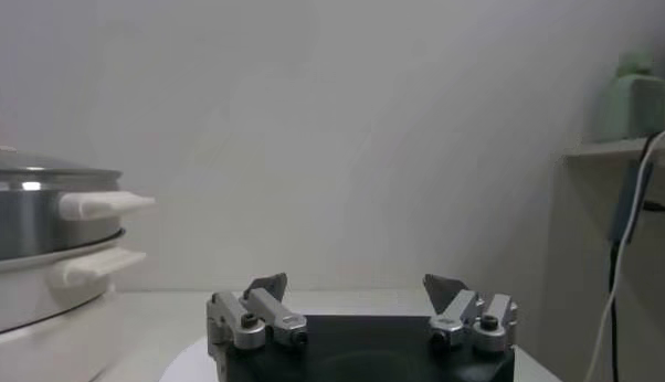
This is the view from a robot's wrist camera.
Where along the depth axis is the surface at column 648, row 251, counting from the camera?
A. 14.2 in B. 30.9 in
B
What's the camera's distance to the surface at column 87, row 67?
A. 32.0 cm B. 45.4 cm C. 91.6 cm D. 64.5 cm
D
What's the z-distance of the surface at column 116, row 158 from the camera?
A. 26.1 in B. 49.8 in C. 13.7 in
A
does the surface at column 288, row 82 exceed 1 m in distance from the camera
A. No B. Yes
A
